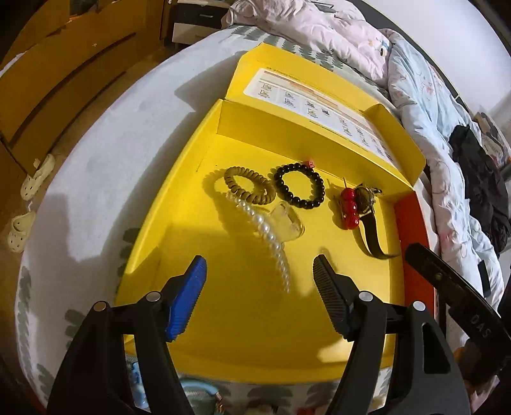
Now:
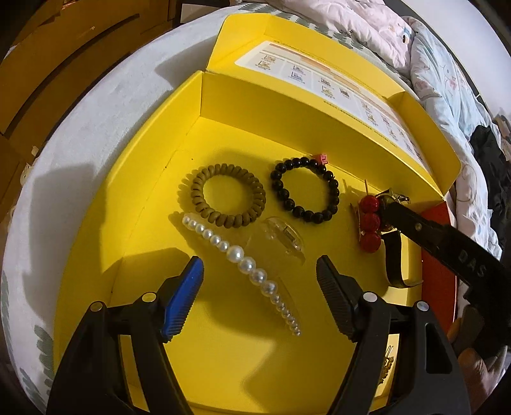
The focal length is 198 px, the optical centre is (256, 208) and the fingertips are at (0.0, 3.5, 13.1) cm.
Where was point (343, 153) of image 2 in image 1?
[325, 159]
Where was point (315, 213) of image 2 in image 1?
[308, 201]
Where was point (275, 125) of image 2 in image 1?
[273, 140]
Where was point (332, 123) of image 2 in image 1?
[317, 137]
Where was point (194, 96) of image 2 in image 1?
[216, 119]
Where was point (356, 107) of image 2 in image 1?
[335, 123]
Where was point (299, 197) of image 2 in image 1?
[296, 190]
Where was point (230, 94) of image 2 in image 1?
[241, 117]
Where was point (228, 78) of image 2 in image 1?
[240, 105]
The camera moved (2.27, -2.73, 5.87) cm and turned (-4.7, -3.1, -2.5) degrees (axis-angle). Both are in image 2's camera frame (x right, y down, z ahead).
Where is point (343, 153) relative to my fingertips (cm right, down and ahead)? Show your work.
Same point in image 1: (325, 159)
Lens distortion: too large to triangulate
Depth by eye ≈ 17.9 cm
Right of the camera ≈ 8.6 cm
Down from the camera ≈ -5.4 cm
From the fingertips = (right, down, depth) - fingertips = (8.6, -5.4, 17.9) - (0.0, 3.5, 13.1) = (8.6, -8.9, 4.8) cm
Between the fingers? no
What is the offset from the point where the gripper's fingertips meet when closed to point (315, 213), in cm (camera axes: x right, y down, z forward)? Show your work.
Same point in image 1: (308, 201)
Lens distortion: small
Corrected for the turn = (308, 201) rotated by (4.7, 3.1, 2.5) degrees = (321, 187)
Shift in y = 187 - 213 = -26 px
Pixels from centre = 187 - 208 = -21 px
Depth = (focal length · move down - pixels from centre · move ahead) / shift = (198 · (-2.73) - (-21) · 5.87) / (-26) = (-540.54 - (-123.27)) / (-26) = -417.27 / (-26) = 16.0 cm
Right of the camera = (x - centre x) · depth / focal length = (315 - 256) · 16.0 / 198 = 4.8 cm
Down from the camera = (y - centre y) · depth / focal length = (213 - 208) · 16.0 / 198 = 0.4 cm
From the fingertips = (right, down, depth) - fingertips = (4.8, 0.4, 16.0) - (0.0, 3.5, 13.1) = (4.8, -3.1, 2.9) cm
Between the fingers? no
